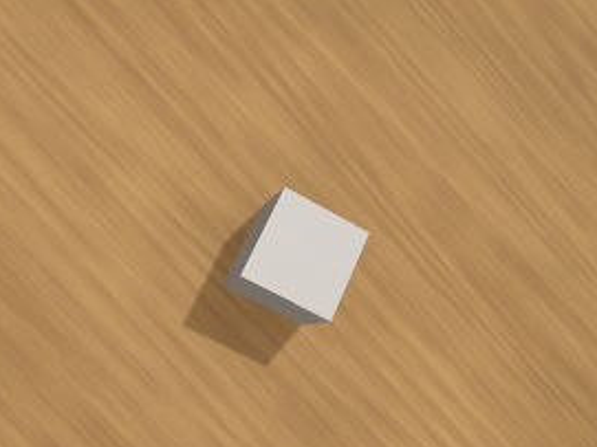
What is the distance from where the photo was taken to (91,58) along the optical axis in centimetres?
21.3

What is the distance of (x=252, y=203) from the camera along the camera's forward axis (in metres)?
0.219

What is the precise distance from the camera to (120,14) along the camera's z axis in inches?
8.57

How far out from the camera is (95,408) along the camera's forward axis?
195mm

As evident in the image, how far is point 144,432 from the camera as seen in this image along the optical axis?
0.198 metres

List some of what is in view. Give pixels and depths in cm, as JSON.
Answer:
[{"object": "cube", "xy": [296, 258], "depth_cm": 18.9}]
